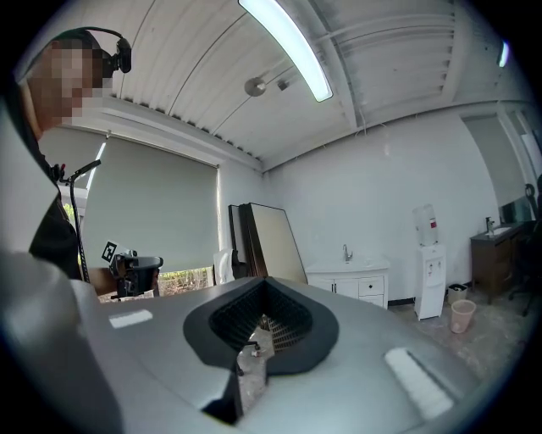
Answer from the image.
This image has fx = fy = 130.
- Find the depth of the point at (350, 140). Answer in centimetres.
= 182
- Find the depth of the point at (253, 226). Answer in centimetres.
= 173
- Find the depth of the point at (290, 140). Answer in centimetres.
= 218
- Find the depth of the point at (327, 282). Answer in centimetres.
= 143
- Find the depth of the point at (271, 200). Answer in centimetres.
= 277
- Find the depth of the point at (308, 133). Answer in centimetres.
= 201
